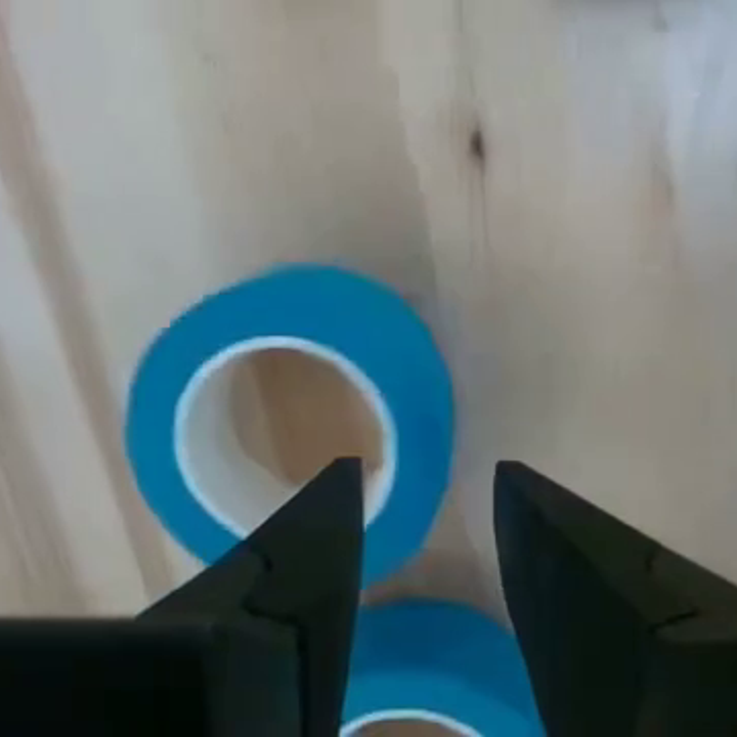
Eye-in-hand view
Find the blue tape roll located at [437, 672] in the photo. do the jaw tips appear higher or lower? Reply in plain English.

In the photo, the jaw tips appear higher than the blue tape roll located at [437, 672].

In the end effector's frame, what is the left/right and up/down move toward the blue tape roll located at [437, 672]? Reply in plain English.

The end effector points straight at the blue tape roll located at [437, 672] after shifting 3 millimeters to the right and 44 millimeters down.

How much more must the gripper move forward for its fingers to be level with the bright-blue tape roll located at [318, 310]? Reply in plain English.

Ignoring sideways offset, the bright-blue tape roll located at [318, 310] is ahead of the fingertips along the gripper's pointing direction by 19 millimeters.

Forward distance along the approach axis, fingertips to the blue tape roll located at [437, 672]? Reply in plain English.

In the gripper's forward direction, the gap from the tips to the blue tape roll located at [437, 672] measures 6 millimeters.

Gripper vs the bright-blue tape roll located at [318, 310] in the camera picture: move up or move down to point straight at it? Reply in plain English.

In the camera picture, the jaws need to travel toward the bright-blue tape roll located at [318, 310] by going up.

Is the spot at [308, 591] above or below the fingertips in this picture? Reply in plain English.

The spot at [308, 591] appears below the fingertips in the picture.

